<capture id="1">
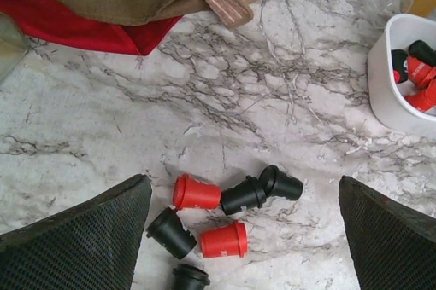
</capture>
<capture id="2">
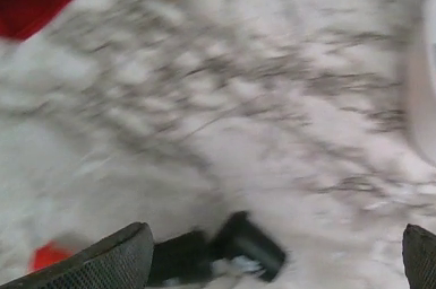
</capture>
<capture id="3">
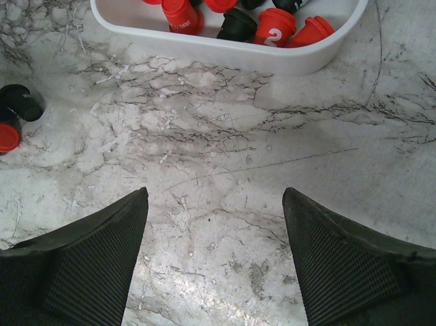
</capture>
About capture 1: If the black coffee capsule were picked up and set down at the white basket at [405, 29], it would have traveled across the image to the right.
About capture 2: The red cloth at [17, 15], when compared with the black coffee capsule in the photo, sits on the left.
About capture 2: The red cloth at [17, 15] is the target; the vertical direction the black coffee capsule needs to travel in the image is up.
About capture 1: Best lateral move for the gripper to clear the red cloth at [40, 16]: right.
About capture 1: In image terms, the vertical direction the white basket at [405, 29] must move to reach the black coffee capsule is down.
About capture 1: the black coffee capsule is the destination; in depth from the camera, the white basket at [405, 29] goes closer
